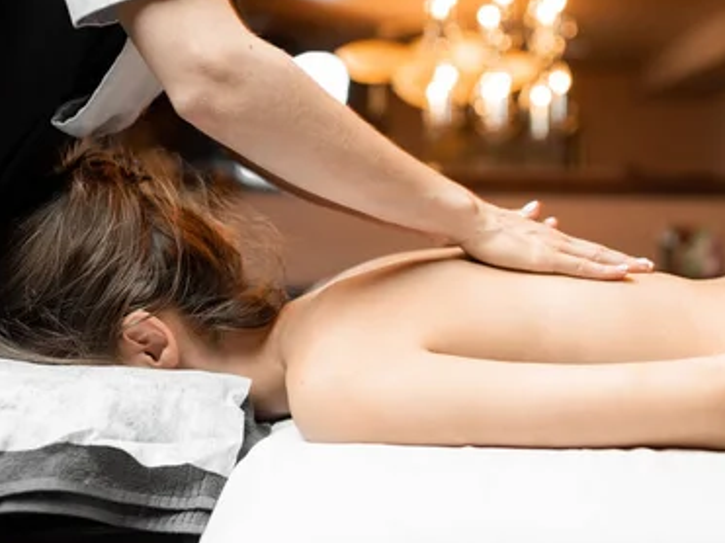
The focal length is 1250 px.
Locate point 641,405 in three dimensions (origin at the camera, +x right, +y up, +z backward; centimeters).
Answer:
(24, -12, -108)

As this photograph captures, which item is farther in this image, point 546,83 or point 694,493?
point 546,83

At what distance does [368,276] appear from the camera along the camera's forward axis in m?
1.33

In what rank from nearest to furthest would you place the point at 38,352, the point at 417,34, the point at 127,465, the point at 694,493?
the point at 694,493, the point at 127,465, the point at 38,352, the point at 417,34

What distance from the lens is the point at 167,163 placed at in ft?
5.17

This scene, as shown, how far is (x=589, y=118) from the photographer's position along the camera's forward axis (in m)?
4.54

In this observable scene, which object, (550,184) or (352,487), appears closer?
(352,487)

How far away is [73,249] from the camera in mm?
1349

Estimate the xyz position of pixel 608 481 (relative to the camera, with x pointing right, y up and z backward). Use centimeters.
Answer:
(19, -16, -96)

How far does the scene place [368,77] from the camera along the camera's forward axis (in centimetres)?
453

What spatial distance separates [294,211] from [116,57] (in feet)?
10.6

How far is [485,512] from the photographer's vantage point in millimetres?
898

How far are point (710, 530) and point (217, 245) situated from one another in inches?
28.7

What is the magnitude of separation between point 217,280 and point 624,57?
3.41 m

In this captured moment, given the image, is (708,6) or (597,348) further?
(708,6)

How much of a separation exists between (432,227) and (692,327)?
0.94ft

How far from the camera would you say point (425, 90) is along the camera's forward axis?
450cm

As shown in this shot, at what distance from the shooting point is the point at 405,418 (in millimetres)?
1104

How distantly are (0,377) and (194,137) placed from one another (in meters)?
3.21

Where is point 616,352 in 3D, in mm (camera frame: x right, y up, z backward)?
(260, -83, -1272)

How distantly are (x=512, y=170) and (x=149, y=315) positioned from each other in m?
3.26

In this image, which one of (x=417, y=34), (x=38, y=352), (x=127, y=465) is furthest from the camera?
(x=417, y=34)

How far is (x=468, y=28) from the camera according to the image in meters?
4.46
